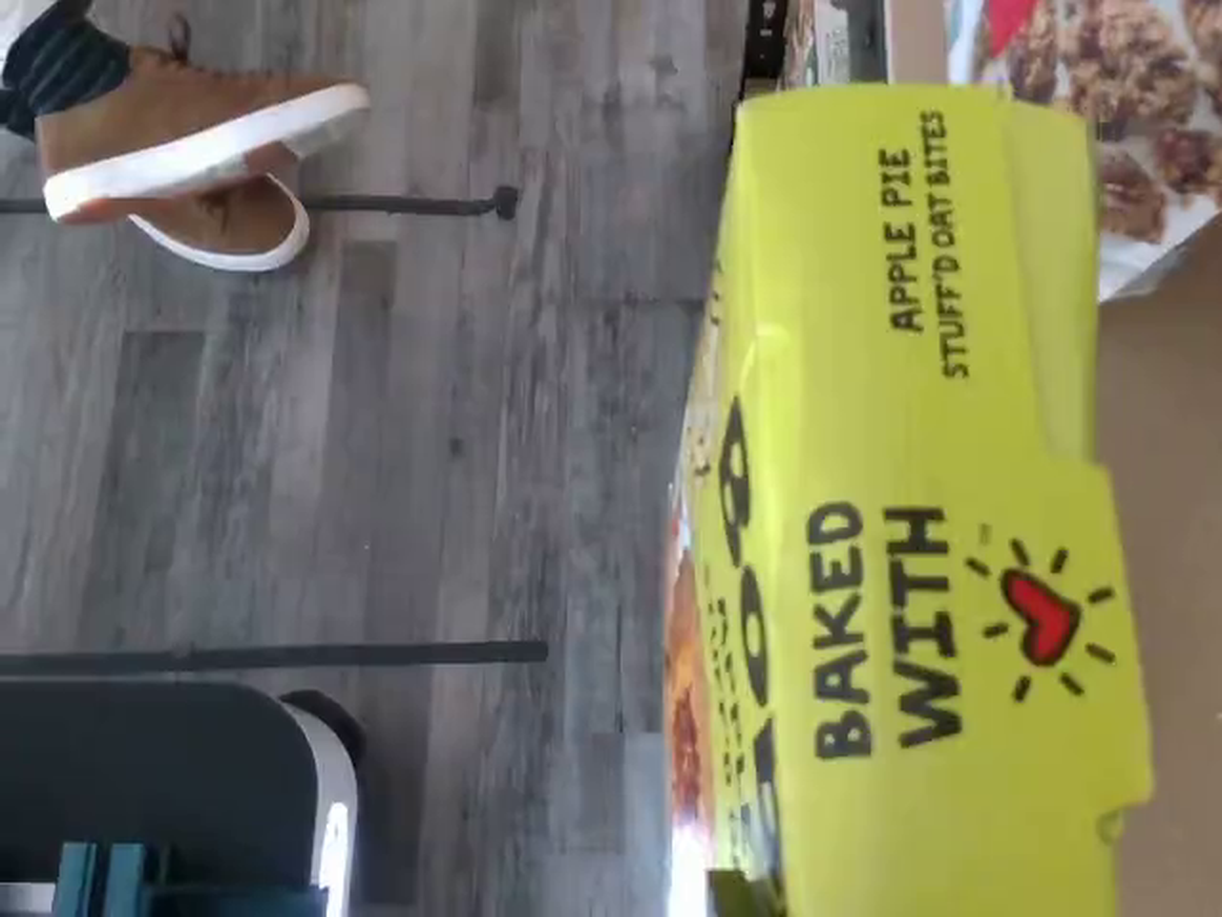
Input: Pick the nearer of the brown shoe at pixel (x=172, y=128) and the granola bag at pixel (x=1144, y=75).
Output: granola bag
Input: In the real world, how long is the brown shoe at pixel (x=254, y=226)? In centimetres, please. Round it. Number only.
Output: 14
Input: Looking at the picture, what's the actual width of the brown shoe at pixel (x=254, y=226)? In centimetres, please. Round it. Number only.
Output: 8
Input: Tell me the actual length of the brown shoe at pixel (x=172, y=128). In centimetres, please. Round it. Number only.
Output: 26
